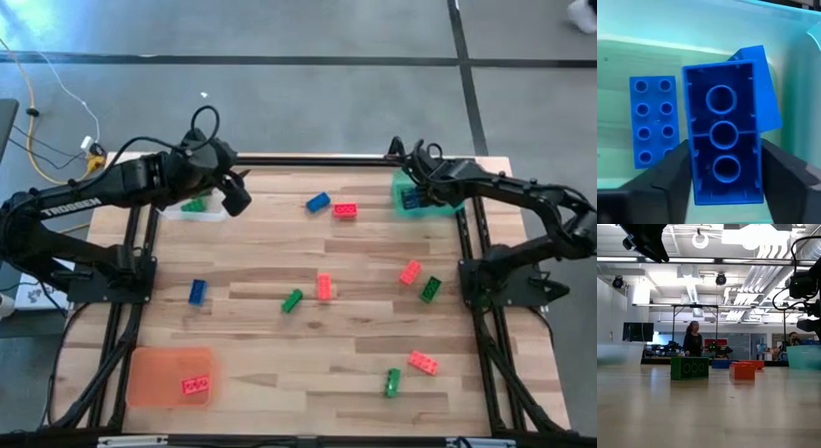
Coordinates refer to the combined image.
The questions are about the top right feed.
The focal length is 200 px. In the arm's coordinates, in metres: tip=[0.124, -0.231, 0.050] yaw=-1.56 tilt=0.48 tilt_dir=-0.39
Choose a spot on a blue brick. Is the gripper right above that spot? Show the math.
Blue brick: at (721, 118)
Where the gripper would land: (726, 147)
Gap right in the picture ~ -0.010 m
Gap up in the picture ~ 0.014 m
Picture right, in the arm's axes = (cos(yaw), sin(yaw)) = (cos(-1.56), sin(-1.56)) = (0.011, -1.000)
Picture up, in the arm's axes = (-sin(yaw), cos(yaw)) = (1.000, 0.011)
Move = gap right * picture right + gap up * picture up = -0.010 * (0.011, -1.000) + 0.014 * (1.000, 0.011) = (0.014, 0.010) m
Target = tip + move = (0.124, -0.231) + (0.014, 0.010) = (0.138, -0.221) m
Length of the move = sqrt(0.014**2 + 0.010**2) = 0.017 m
Lined up (within 0.02 m)? 0.017 < 0.02, so yes
